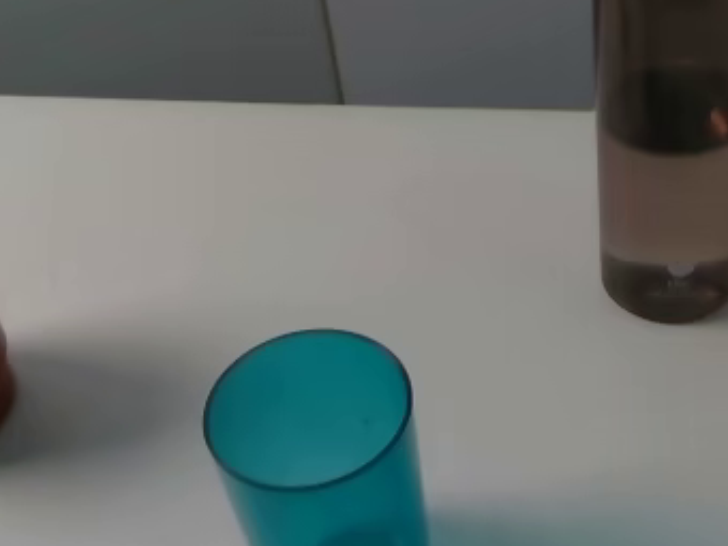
**Question:** Depth reading at the cup at x=322, y=487?
A. 404 millimetres B. 854 millimetres
**Answer:** A

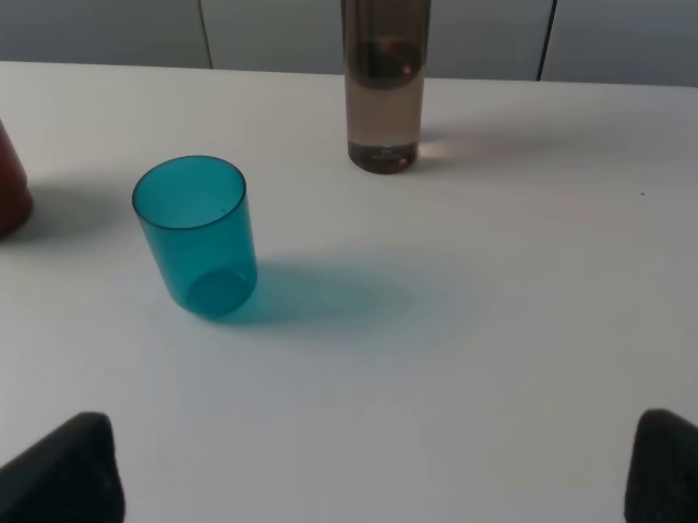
**Question:** Depth reading at the spot at x=473, y=128?
A. 1227 millimetres B. 314 millimetres C. 621 millimetres
**Answer:** C

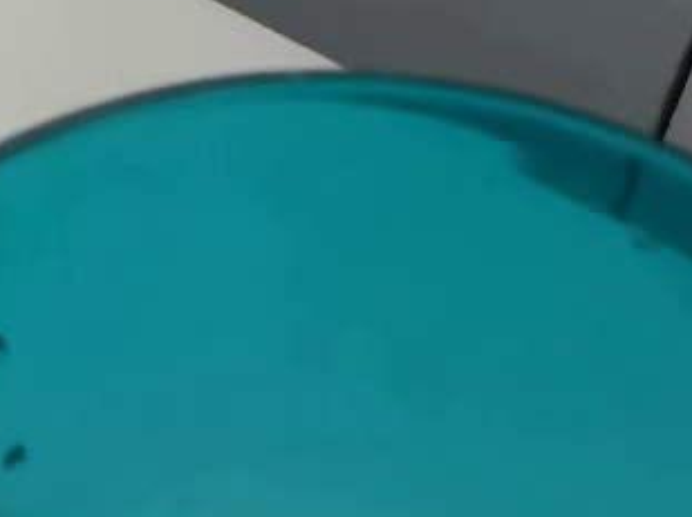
**Question:** Depth reading at the spot at x=294, y=25?
A. 591 millimetres B. 1167 millimetres
**Answer:** A

